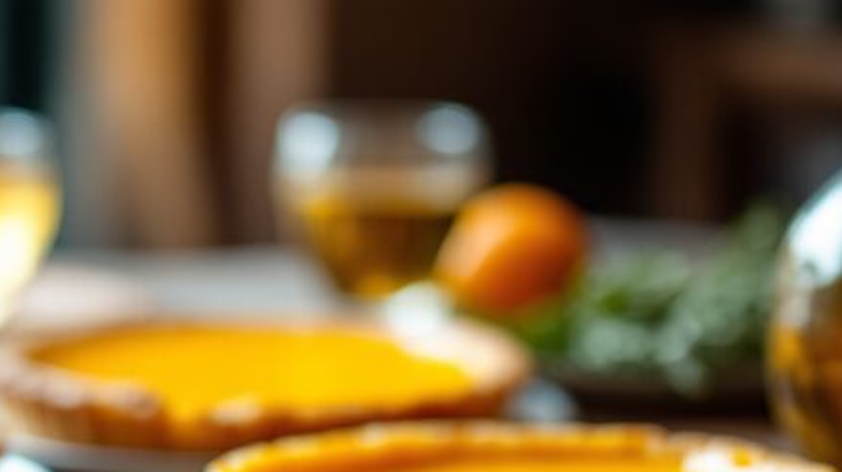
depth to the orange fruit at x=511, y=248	4 ft
